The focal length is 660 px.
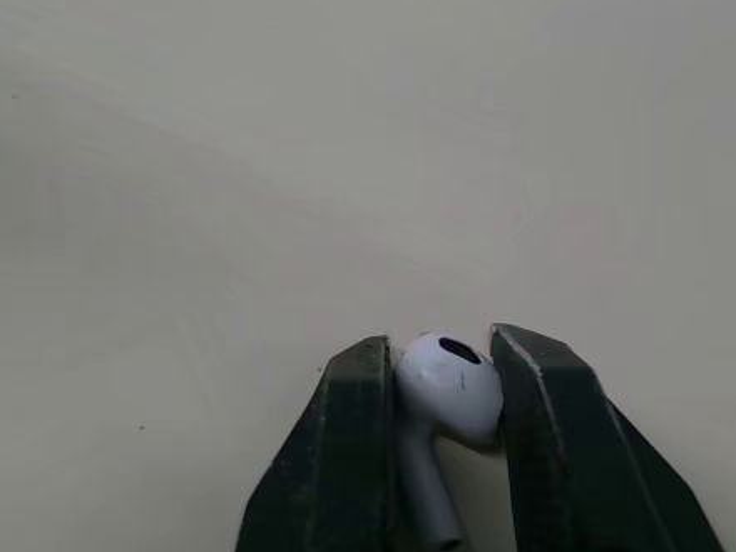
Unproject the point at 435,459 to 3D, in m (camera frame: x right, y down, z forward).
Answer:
(0.009, 0.025, 0.088)

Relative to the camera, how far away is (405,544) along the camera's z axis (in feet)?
0.268

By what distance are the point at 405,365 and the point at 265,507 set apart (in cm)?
3.1

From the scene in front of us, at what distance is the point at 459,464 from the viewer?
93 millimetres

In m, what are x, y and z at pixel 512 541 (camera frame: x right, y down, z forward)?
(0.019, 0.034, 0.083)

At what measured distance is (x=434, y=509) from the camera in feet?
0.267

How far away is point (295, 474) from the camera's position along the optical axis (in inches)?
2.64

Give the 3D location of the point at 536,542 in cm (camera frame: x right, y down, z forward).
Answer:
(1.8, 2.9, 7.0)

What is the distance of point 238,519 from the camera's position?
8.3 cm

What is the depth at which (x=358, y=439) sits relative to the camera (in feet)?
0.224

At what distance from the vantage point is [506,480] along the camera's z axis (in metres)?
0.090

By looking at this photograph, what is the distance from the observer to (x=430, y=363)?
0.089 meters

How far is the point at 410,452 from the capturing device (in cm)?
8.5
